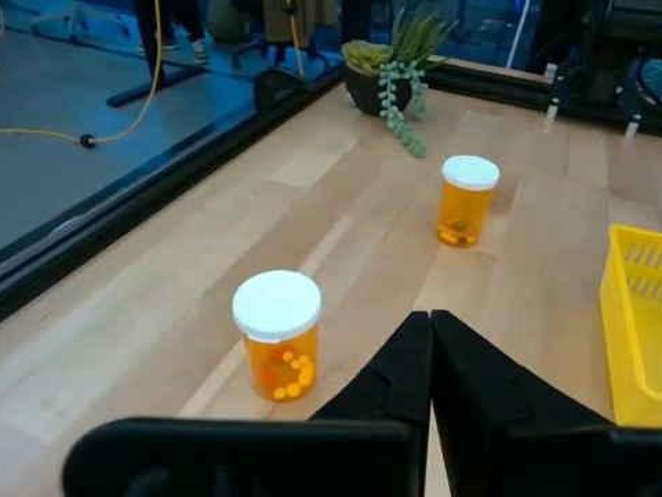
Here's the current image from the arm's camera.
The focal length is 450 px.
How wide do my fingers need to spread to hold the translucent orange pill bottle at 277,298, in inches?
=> About 1.5 inches.
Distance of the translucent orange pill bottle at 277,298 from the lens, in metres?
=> About 0.242 metres.
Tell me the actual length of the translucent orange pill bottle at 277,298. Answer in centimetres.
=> About 7.5 centimetres.
